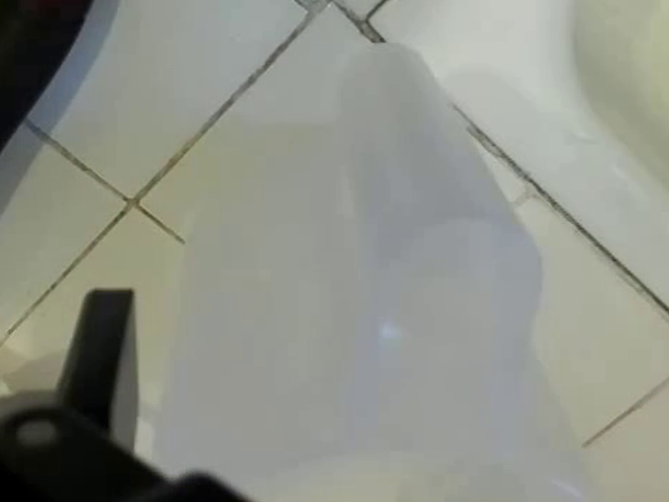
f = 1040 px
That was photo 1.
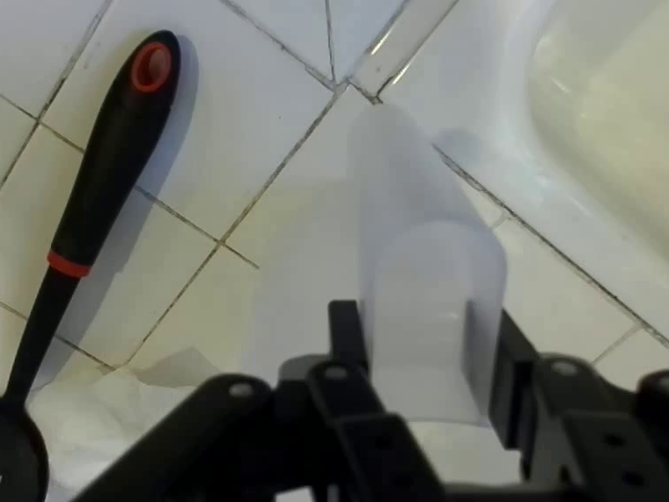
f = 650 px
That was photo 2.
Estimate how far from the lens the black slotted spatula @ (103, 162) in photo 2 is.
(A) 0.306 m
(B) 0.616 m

A

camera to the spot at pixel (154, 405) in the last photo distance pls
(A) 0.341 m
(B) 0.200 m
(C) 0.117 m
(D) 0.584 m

A

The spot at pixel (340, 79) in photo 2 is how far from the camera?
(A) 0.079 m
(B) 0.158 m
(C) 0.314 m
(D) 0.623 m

C

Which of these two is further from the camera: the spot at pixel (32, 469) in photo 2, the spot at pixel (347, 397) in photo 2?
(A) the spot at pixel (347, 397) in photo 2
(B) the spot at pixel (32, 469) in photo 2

B

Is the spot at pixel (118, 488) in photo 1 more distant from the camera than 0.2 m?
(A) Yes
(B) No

B

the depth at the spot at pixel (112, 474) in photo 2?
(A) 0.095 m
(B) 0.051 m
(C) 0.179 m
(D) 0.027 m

A

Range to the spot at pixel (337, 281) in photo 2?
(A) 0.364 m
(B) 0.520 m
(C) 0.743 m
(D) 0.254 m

A

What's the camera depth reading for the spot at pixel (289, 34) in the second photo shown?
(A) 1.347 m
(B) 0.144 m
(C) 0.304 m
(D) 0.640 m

C

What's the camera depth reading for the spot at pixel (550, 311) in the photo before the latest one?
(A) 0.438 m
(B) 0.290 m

A

